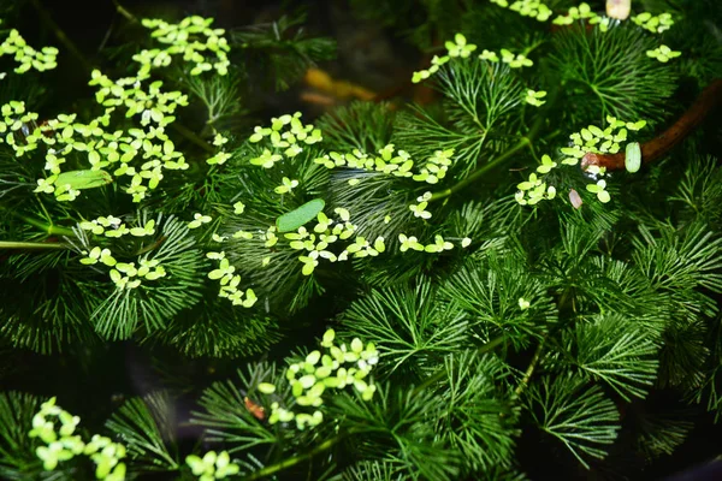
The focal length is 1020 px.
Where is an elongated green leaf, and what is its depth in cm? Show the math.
Pixel: (84, 179)
Edges: (55, 179), (112, 178)
Apparent span = √((112 − 55)² + (179 − 178)²) = 57 px
Actual span ≈ 1.8 cm
Depth = focal length × actual span / apparent span = 1020 × 1.8 / 57 = 32.2 cm
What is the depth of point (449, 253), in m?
0.329
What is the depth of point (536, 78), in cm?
36.7
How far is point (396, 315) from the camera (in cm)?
31.1
